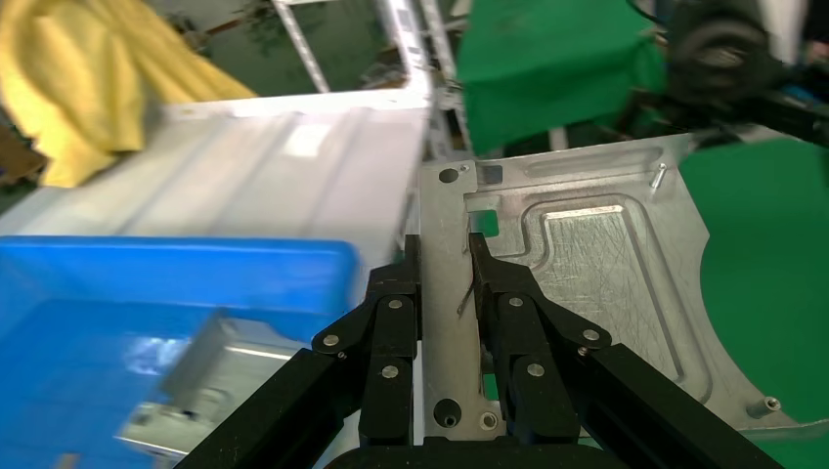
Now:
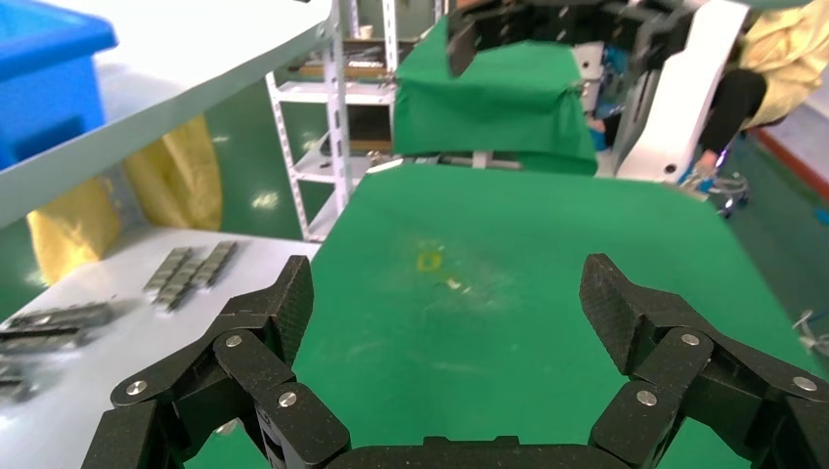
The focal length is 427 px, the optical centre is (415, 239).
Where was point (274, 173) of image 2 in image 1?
hidden
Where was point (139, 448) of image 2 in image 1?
on the gripper
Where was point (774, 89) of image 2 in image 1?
out of view
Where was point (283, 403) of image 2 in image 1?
on the gripper
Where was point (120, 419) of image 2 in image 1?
on the gripper
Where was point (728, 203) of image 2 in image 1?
out of view
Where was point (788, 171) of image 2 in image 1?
out of view
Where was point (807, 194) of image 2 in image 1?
out of view
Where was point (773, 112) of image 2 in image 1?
out of view
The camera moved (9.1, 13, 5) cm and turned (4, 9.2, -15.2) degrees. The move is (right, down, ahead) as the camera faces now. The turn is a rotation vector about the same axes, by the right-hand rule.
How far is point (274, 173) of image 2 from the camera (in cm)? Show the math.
In image 1: hidden, so can't triangulate
Depth ≈ 230.3 cm
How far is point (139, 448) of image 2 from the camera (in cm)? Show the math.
In image 1: it moves with the camera, so can't triangulate
Depth ≈ 7.7 cm
